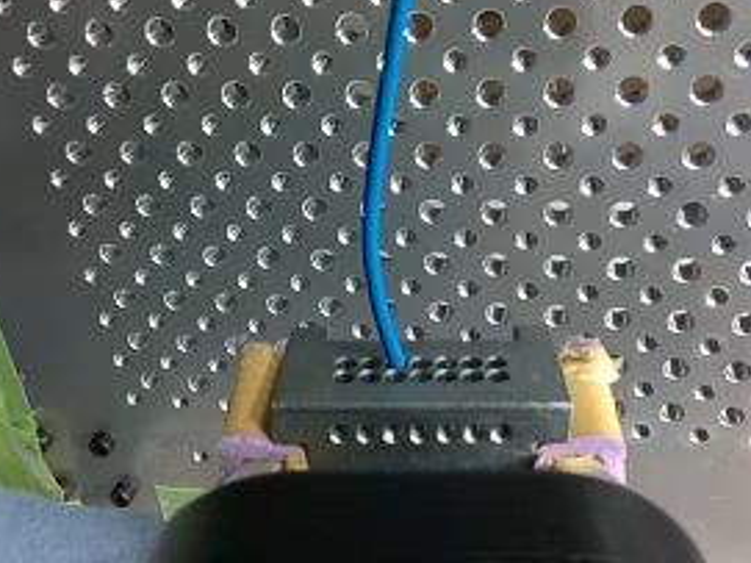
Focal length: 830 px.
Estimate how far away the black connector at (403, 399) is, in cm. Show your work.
Actual span ≈ 3.8 cm
Opposite edges: (272, 403), (563, 396)
Span in the image = √((563 − 272)² + (403 − 396)²) = 291 px
Depth = focal length × actual span / span in the image = 830 × 3.8 / 291 = 10.8 cm
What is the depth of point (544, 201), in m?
0.259
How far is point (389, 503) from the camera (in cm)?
8.2
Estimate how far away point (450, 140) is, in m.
0.253
